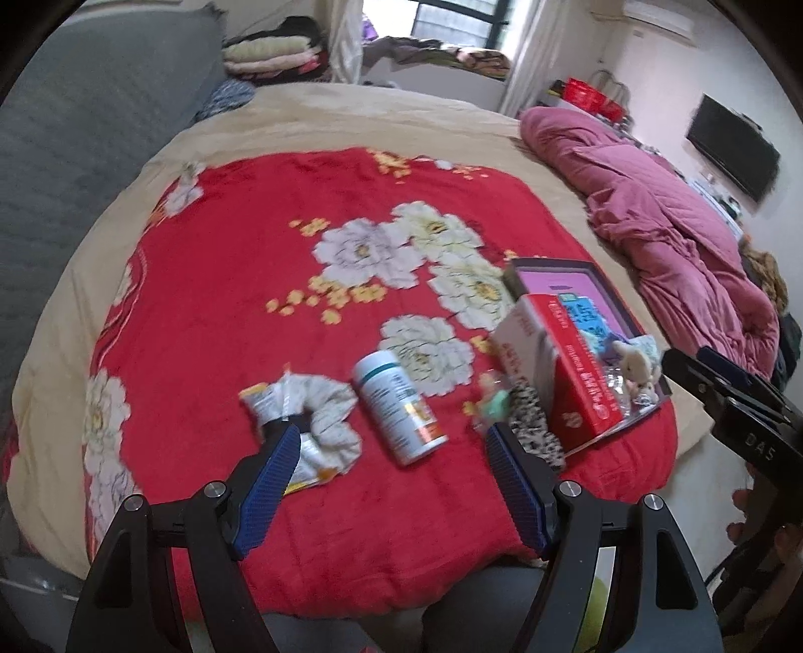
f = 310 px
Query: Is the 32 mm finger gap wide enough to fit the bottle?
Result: No
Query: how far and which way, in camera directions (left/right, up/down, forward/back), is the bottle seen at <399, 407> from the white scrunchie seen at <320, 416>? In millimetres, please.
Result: 72 mm right, 8 mm up, 5 mm forward
